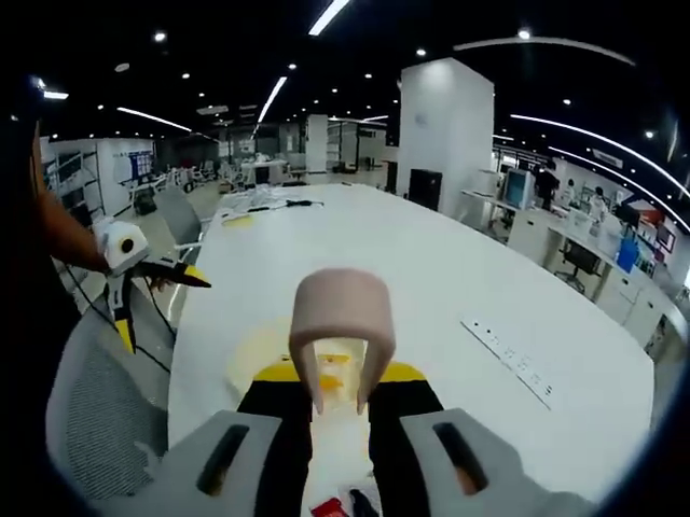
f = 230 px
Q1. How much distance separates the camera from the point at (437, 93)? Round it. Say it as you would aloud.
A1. Two hundred twenty-two centimetres

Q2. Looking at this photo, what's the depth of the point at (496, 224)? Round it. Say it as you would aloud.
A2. Three hundred sixteen centimetres

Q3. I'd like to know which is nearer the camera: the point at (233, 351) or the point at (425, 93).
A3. The point at (233, 351)

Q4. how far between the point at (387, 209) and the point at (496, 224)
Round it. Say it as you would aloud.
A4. Three hundred eight centimetres

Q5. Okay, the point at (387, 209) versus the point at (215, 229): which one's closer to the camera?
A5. The point at (215, 229)

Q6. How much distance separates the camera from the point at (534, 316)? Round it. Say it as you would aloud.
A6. Forty-three centimetres

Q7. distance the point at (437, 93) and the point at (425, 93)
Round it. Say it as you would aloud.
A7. Twenty-three centimetres

